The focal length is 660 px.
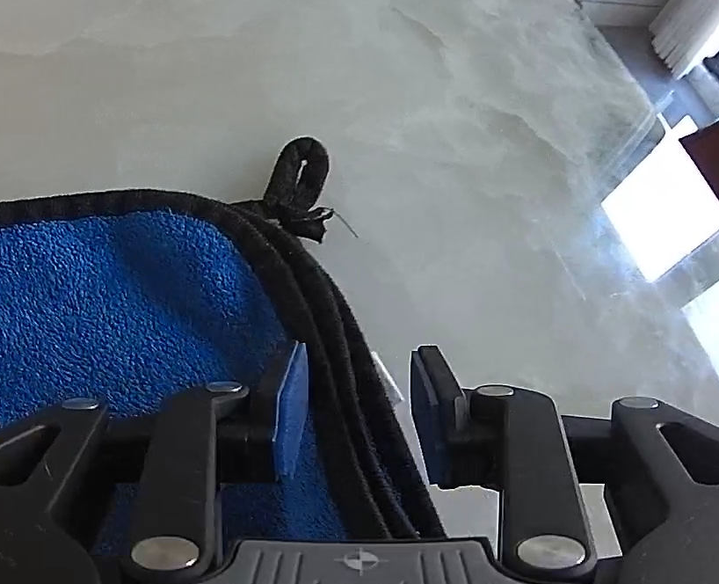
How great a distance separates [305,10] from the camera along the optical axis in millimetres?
294

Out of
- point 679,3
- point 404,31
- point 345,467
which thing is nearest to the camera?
point 345,467

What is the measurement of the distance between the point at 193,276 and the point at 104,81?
107 millimetres

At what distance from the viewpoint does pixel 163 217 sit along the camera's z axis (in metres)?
0.188

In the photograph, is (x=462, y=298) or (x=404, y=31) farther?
(x=404, y=31)

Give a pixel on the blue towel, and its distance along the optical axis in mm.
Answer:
(75, 325), 165 mm

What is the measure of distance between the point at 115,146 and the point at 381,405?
13.3 cm

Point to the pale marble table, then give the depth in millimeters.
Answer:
[145,26], 256 millimeters

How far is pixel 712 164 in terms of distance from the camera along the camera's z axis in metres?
0.681

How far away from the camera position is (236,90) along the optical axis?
0.842ft

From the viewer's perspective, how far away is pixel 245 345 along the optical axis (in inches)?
7.24

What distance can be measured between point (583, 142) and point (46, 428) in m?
0.299

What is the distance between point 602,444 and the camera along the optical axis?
0.330ft

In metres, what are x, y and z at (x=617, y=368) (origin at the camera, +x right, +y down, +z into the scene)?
(0.107, 0.034, 0.259)

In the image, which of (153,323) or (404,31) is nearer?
(153,323)

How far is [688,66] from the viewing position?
6.346 feet

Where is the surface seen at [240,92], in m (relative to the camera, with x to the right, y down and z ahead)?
(-0.049, -0.080, 0.256)

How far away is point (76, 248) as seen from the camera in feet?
0.566

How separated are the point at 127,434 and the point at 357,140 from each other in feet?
0.635
